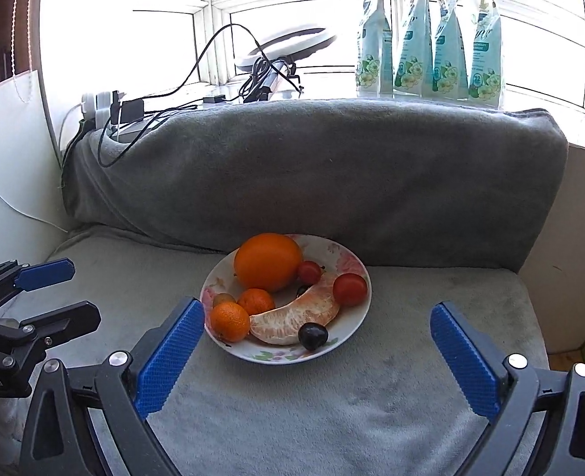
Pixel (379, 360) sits 0.228 m from the camera.
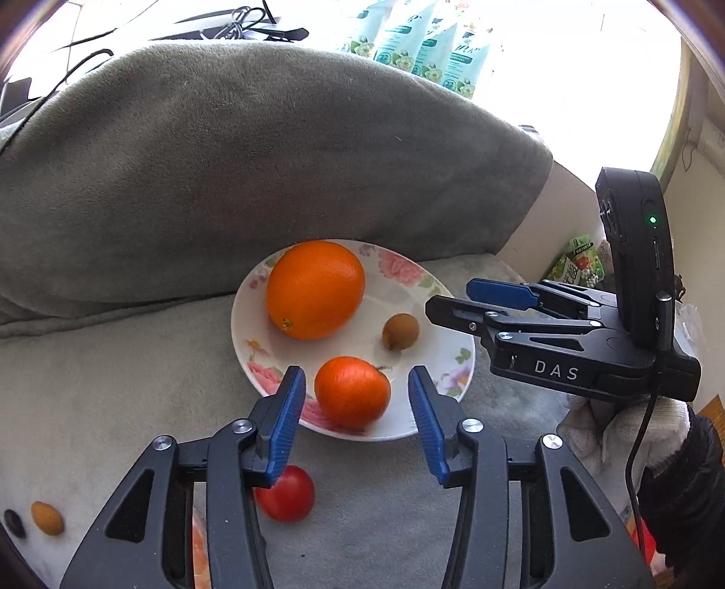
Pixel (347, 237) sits 0.253 m from the camera.
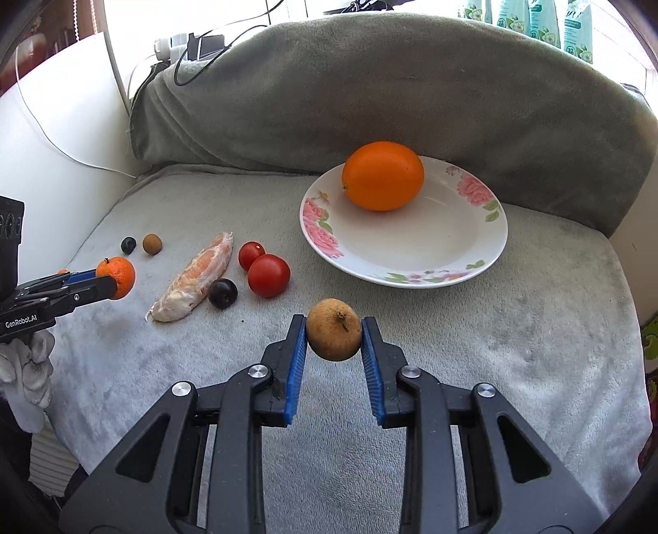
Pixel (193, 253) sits 0.241 m from the camera.
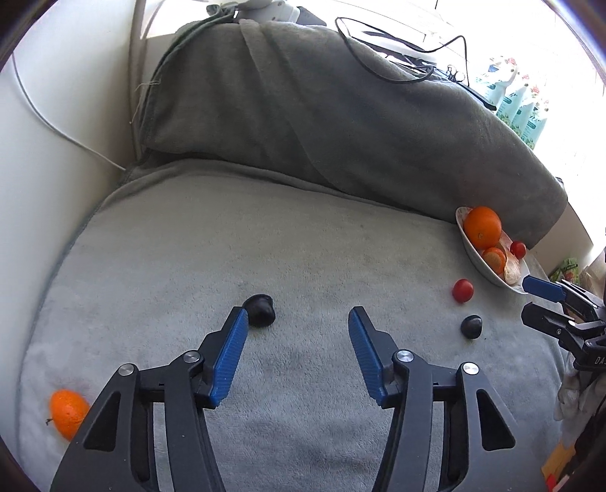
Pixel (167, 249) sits 0.181 m from the camera.
